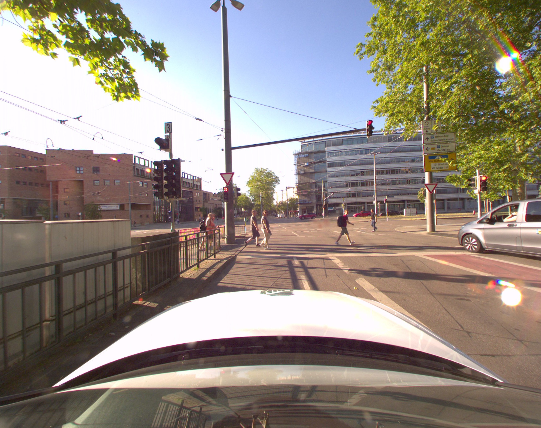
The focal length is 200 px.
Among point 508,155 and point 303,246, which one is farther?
point 508,155

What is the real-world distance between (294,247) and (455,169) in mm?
12899

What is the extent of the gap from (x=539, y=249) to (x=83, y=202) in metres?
77.2

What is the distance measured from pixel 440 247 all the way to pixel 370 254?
144 inches

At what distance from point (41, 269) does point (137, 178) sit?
68.8 m

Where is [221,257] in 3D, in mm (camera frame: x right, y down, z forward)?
(-1846, 1541, 7086)

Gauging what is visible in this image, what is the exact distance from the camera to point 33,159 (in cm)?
5548

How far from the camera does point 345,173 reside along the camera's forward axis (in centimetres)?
6301

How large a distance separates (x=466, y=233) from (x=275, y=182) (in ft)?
212

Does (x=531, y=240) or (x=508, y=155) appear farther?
(x=508, y=155)

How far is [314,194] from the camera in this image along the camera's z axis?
66.5 metres

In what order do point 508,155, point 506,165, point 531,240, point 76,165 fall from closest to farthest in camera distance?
point 531,240 < point 506,165 < point 508,155 < point 76,165

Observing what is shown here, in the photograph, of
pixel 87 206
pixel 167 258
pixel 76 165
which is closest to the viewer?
pixel 167 258

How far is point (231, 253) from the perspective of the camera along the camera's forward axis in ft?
26.0

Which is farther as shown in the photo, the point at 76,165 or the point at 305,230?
the point at 76,165

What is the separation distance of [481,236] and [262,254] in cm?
779

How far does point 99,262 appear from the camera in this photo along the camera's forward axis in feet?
9.29

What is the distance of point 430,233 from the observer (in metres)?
13.7

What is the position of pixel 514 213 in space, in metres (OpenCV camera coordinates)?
(7.47, 0.02, 6.31)

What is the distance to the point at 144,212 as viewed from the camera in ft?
200

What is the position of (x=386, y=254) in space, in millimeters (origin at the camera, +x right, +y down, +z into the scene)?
(4107, 1499, 7391)

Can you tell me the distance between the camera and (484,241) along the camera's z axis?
699cm

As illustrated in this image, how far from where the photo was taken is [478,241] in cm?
719
